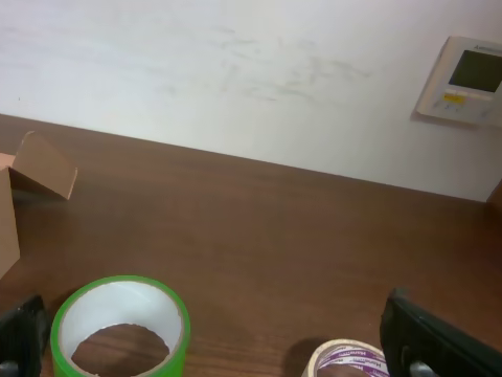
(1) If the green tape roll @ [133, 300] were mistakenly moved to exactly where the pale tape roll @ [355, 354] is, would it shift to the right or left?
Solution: right
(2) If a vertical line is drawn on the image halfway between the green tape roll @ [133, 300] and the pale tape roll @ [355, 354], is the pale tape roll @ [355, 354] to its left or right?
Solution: right
